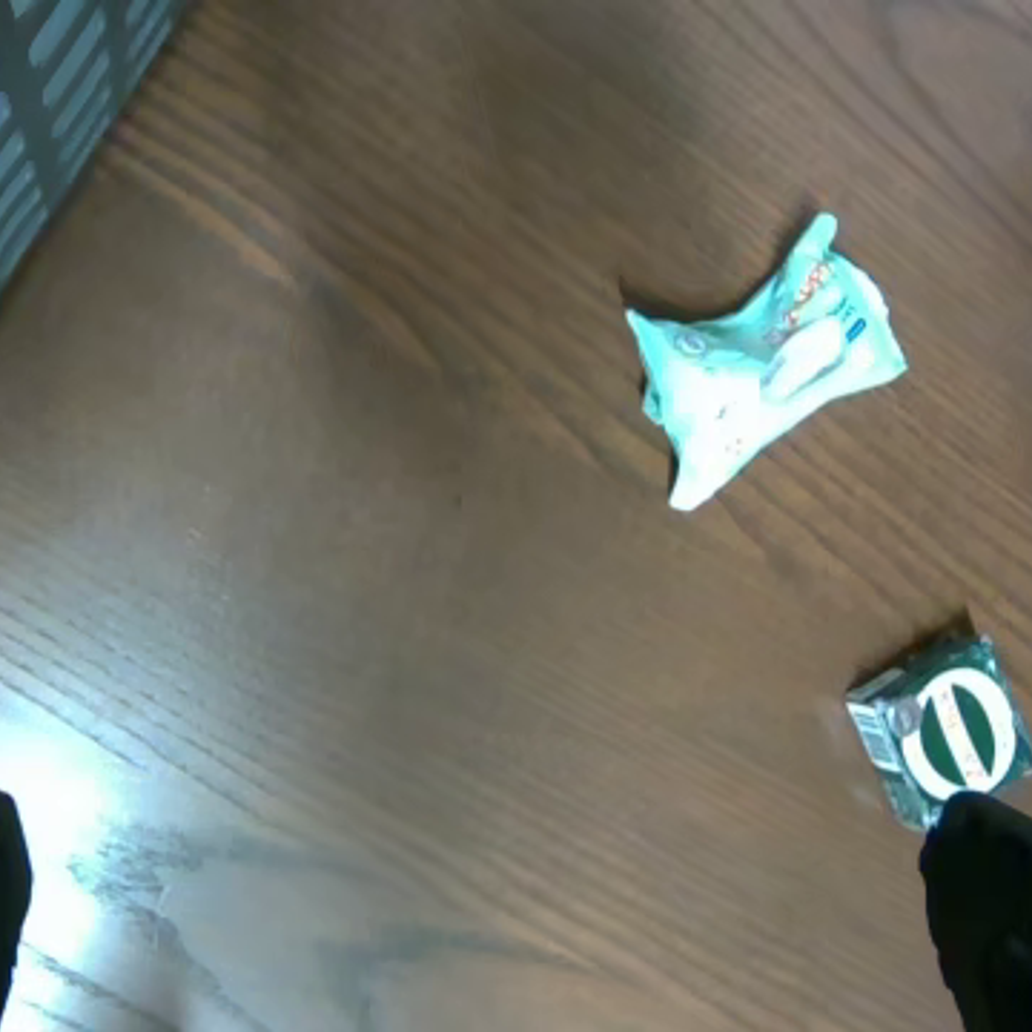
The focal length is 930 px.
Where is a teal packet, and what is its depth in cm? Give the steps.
Location: (752, 368)
Edge pixels: (649, 415), (882, 298)
Apparent span = sqrt((882 - 649)^2 + (415 - 298)^2) = 261 px
True span ≈ 10.7 cm
Depth = focal length * true span / apparent span = 930 * 10.7 / 261 = 38.1 cm
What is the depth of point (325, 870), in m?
0.352
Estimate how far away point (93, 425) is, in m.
0.332
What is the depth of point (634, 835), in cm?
38.2
